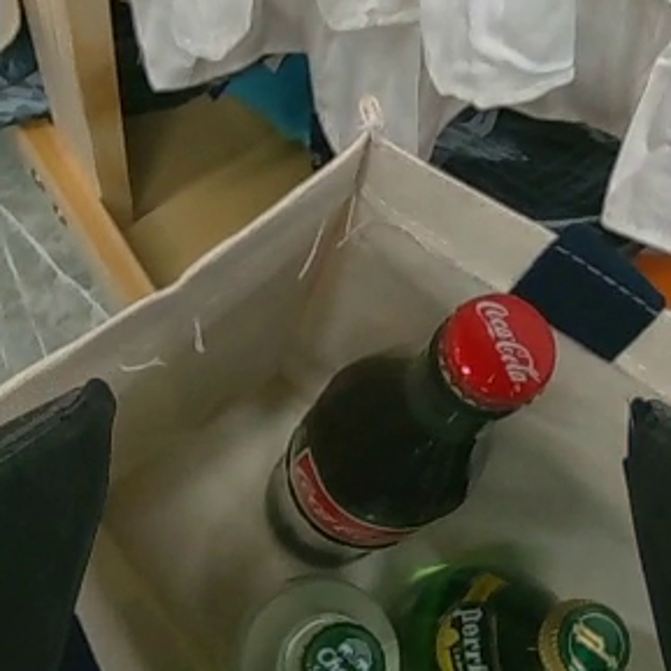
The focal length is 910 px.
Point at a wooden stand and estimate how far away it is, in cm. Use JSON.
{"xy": [152, 189], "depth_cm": 49.9}
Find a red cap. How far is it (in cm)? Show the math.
Position in the image: (495, 344)
Opposite edges: (456, 309), (538, 392)
Size in pixels = √((538 - 456)² + (392 - 309)²) = 117 px
True size ≈ 2.7 cm
Depth = focal length · true size / size in pixels = 910 · 2.7 / 117 = 21.0 cm
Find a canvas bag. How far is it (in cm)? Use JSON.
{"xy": [363, 258], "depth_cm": 30.2}
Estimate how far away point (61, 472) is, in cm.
12.6
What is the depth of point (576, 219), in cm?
42.8
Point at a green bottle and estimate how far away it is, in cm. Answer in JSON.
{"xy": [491, 646], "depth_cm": 33.5}
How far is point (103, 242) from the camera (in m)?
0.435
